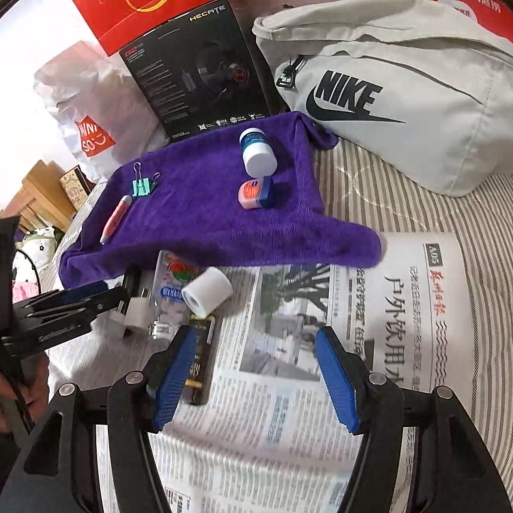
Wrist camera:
What distance separates the white tape roll at column 210, row 289 from the camera? Answer: 0.183 m
What distance separates the newspaper at column 267, row 444 from the camera? Answer: 0.131 m
Let's figure out how wide the white tape roll at column 210, row 289 is. Answer: 0.028 m
